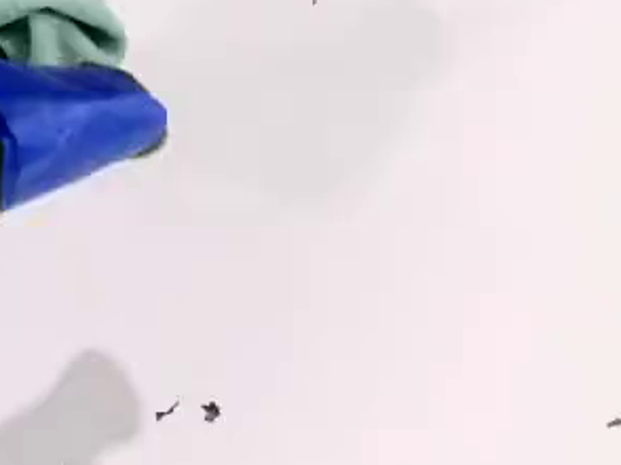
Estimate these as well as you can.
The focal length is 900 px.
From the look of it, the point at (425, 419) is 0.15 meters from the camera.
The point at (32, 292) is at a depth of 0.15 meters.
The point at (129, 362) appears at a camera distance of 0.15 meters.
From the look of it, the point at (389, 368) is 0.15 meters from the camera.
The point at (315, 417) lies at roughly 0.15 meters from the camera.
The camera sees the point at (241, 428) at a depth of 0.14 meters.
